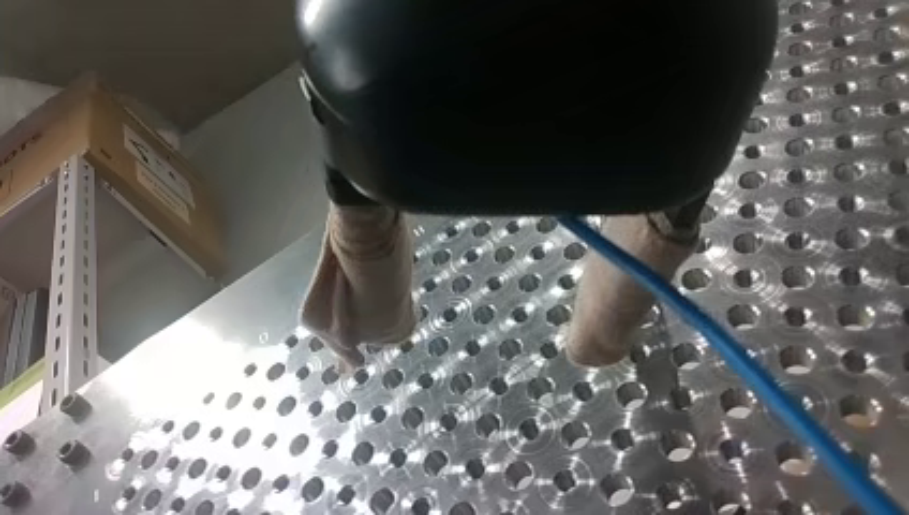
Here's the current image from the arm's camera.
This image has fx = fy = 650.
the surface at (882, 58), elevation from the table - 0 millimeters
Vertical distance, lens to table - 169 millimeters
